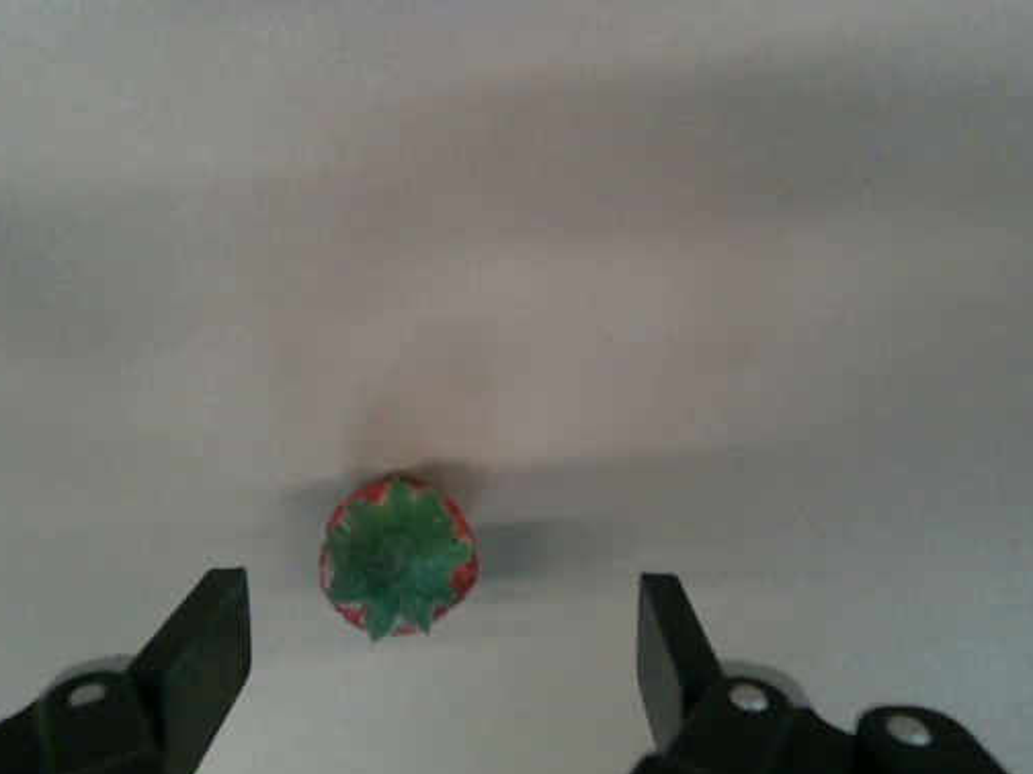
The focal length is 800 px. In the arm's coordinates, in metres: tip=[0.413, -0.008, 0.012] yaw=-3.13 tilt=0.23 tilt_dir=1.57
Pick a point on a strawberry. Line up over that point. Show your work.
Strawberry: pixel (400, 564)
Spot straight below the gripper: (451, 593)
Gap right in the image ≈ -0.010 m
Gap up in the image ≈ 0.007 m
Image right, in the arm's axes = (cos(yaw), sin(yaw)) = (cos(-3.13), sin(-3.13)) = (-1.000, -0.012)
Image up, in the arm's axes = (-sin(yaw), cos(yaw)) = (0.012, -1.000)
Move = gap right × image right + gap up × image up = -0.010 × (-1.000, -0.012) + 0.007 × (0.012, -1.000) = (0.010, -0.007) m
Goal = tip + move = (0.413, -0.008) + (0.010, -0.007) = (0.423, -0.015) m
Distance to move = √(0.010² + (-0.007)²) = 0.012 m
Lined up to begin with (within 0.02 m)? 0.012 < 0.02, so yes
